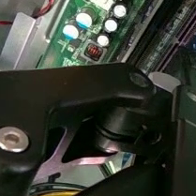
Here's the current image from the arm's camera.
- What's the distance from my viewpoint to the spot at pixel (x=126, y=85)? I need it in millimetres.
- approximately 114 mm
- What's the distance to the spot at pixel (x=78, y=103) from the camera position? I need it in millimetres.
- approximately 99 mm
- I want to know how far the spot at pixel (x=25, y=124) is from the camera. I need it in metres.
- approximately 0.084 m
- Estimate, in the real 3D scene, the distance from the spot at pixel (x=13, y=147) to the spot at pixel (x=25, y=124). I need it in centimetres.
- approximately 0.8 cm
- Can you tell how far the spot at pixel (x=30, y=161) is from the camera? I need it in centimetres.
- approximately 7.6 cm
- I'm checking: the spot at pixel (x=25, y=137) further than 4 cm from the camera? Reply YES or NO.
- YES
